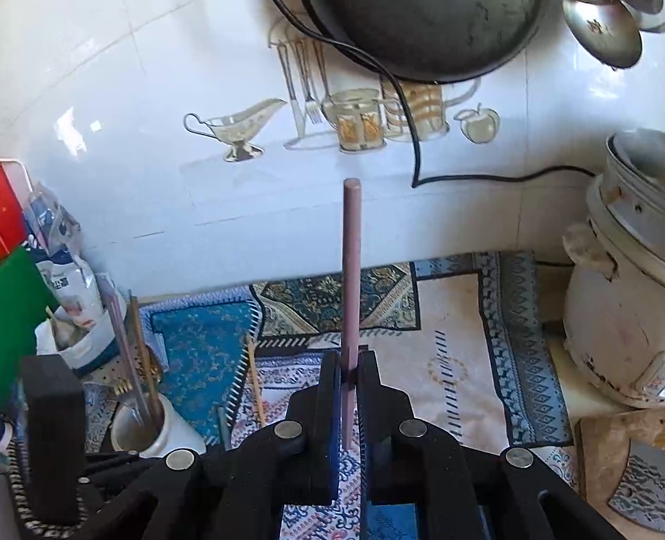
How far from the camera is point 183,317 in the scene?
56.5cm

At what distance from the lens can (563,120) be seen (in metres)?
0.310

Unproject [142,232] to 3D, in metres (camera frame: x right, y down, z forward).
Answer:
(-0.303, -0.061, 0.486)

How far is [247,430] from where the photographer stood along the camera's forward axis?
385 millimetres

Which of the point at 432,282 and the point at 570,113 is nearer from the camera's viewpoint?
the point at 570,113

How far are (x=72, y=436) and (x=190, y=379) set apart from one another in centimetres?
40.1

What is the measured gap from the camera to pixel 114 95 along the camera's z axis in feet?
1.121

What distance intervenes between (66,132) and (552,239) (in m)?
0.740

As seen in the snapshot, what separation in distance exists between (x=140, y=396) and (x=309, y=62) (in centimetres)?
42.0

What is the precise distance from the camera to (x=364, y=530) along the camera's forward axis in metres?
0.268

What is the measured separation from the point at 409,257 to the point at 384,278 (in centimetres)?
4.5

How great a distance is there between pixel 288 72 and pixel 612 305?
417mm

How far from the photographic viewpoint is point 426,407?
0.367 meters

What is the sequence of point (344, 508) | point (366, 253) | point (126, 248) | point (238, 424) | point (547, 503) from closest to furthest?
point (547, 503) < point (344, 508) < point (238, 424) < point (366, 253) < point (126, 248)

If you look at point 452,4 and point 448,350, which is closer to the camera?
point 452,4

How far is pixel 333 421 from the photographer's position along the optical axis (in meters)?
0.082

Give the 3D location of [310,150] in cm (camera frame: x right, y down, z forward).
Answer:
(-2.7, -14.1, 38.5)

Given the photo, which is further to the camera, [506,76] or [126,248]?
[126,248]

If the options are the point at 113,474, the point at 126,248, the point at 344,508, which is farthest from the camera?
the point at 126,248

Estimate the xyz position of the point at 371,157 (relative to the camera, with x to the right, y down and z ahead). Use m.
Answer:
(0.045, -0.132, 0.383)

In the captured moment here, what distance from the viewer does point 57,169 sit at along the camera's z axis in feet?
1.363

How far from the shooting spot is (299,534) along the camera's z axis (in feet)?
0.906

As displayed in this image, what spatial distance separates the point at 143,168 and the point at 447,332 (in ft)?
1.584
